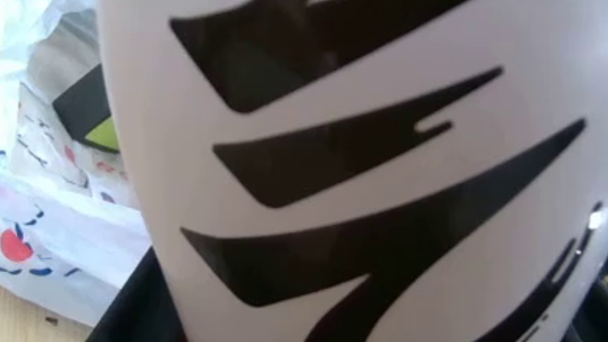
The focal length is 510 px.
### Is pixel (468, 306) nearer to the camera than pixel (78, 108), or the other way round? Use a full sentence.
Of pixel (468, 306) and pixel (78, 108), the one nearer the lens is pixel (468, 306).

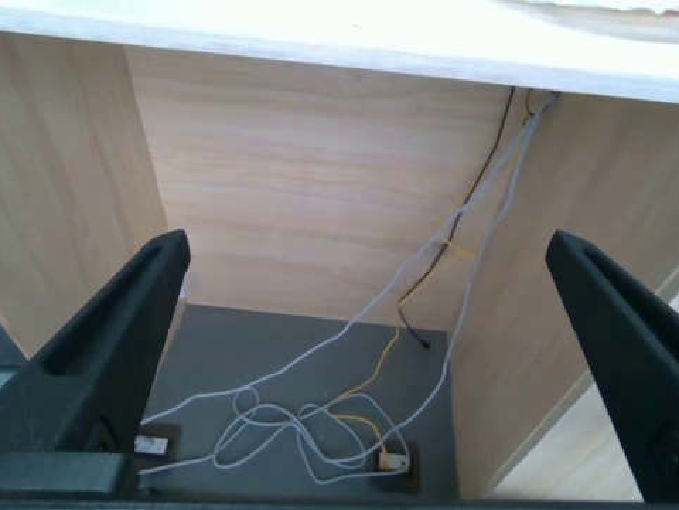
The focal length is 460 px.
### Is pixel (616, 63) nearer to the camera than pixel (634, 262), or the other way round? Use a full sentence.
Of pixel (616, 63) and pixel (634, 262), the one nearer the lens is pixel (616, 63).

